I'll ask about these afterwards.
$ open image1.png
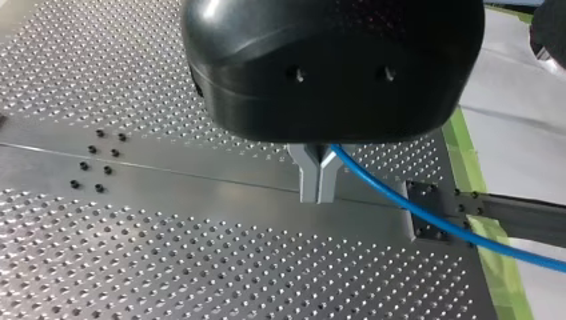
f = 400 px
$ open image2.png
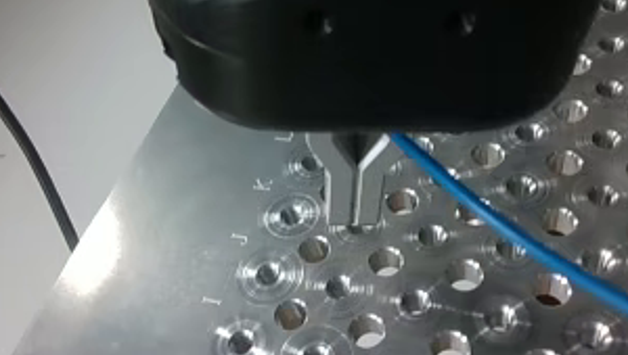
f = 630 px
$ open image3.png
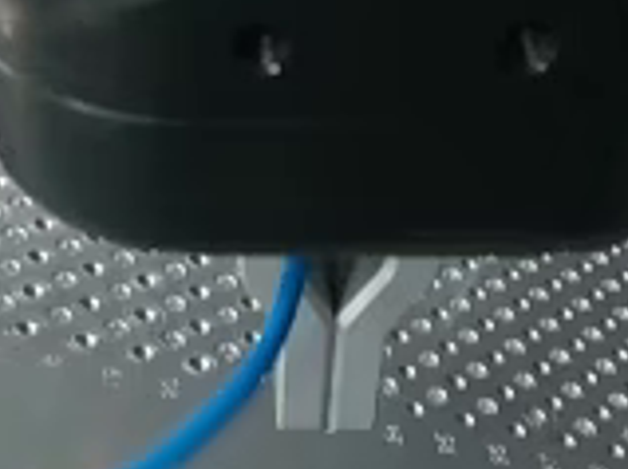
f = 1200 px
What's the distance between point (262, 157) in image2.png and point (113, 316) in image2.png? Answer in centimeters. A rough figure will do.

6 cm

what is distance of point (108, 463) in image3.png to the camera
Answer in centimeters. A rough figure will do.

36 cm

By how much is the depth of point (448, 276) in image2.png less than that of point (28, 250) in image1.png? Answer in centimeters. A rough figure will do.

29 cm

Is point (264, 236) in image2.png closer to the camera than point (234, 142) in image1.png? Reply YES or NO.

YES

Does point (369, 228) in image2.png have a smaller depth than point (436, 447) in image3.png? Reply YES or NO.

YES

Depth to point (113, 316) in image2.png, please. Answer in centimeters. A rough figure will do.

17 cm

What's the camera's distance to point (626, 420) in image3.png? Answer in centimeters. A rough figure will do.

46 cm

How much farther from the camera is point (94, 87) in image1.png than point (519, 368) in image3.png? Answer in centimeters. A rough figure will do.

15 cm

